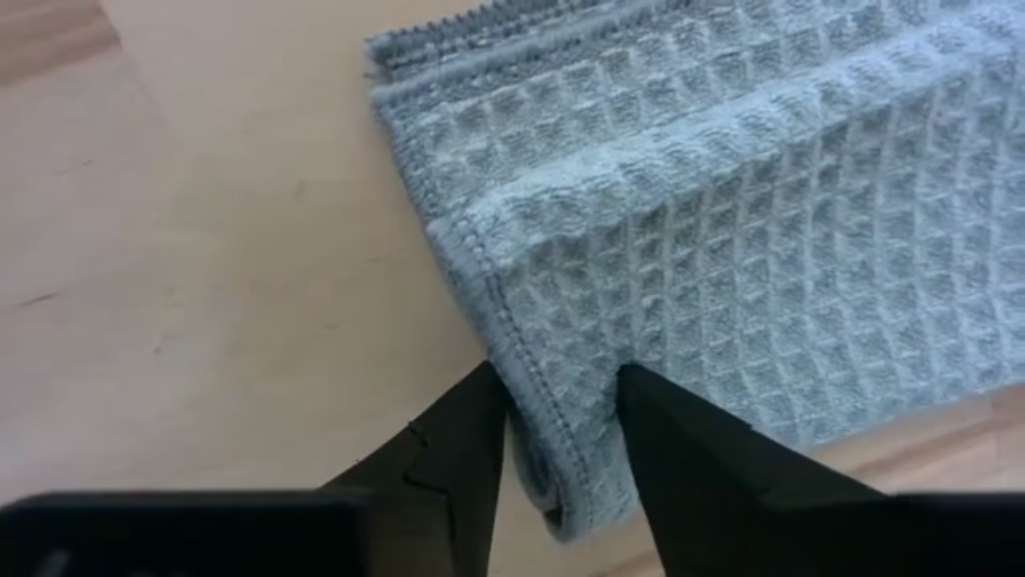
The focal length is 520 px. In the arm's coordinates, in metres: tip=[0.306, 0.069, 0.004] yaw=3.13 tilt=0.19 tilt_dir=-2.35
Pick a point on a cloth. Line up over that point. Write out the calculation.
Cloth: pixel (561, 433)
Going straight down, the gripper lands at: (564, 384)
Gap right in the picture ~ -0.003 m
Gap up in the picture ~ -0.004 m
Picture right, in the arm's axes = (cos(yaw), sin(yaw)) = (cos(3.13), sin(3.13)) = (-1.000, 0.012)
Picture up, in the arm's axes = (-sin(yaw), cos(yaw)) = (-0.012, -1.000)
Move = gap right * picture right + gap up * picture up = -0.003 * (-1.000, 0.012) + (-0.004) * (-0.012, -1.000) = (0.003, 0.004) m
Goal = tip + move = (0.306, 0.069) + (0.003, 0.004) = (0.309, 0.073) m
Distance to move = sqrt(0.003**2 + 0.004**2) = 0.005 m
Already lined up (within 0.02 m)? 0.005 < 0.02, so yes
